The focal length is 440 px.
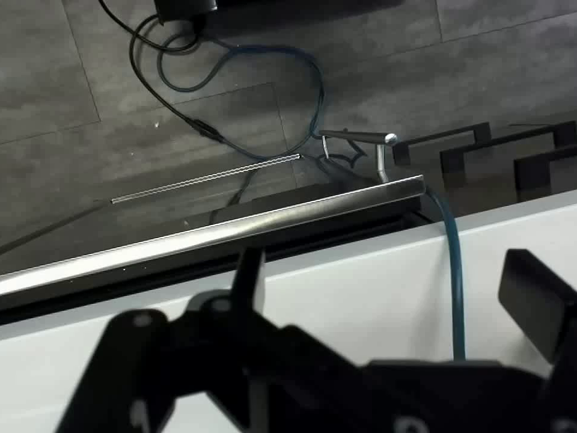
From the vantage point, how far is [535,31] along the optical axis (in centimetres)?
163.5

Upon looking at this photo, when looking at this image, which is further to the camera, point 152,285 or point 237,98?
point 237,98

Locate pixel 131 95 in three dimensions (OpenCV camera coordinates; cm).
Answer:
(-58.3, -44.8, 165.3)

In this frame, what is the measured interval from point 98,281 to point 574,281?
402 millimetres

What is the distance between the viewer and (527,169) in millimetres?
503

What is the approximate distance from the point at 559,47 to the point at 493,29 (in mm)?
269

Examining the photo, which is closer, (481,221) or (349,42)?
(481,221)

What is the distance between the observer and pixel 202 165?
169.8cm

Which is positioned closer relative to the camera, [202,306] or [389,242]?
[202,306]

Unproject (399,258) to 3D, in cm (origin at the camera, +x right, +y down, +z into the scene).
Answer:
(9.0, 3.4, 35.6)

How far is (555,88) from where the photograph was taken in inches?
66.08

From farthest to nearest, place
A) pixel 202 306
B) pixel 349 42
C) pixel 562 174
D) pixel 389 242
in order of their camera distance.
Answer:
pixel 349 42, pixel 562 174, pixel 389 242, pixel 202 306

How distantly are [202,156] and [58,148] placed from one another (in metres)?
0.54

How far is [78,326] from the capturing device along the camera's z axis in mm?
352

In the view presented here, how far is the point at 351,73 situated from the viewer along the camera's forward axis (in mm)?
1638

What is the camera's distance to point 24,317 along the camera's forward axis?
38.9 centimetres

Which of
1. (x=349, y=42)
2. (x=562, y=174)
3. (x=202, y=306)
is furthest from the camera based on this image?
(x=349, y=42)

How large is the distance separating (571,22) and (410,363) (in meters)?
2.00

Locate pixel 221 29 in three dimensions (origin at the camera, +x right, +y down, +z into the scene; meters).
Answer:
(-0.241, -0.674, 1.600)

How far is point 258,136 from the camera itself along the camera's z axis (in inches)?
65.71

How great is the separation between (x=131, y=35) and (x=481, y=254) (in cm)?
160.4

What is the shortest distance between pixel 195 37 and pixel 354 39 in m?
0.58

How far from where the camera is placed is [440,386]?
0.290 feet
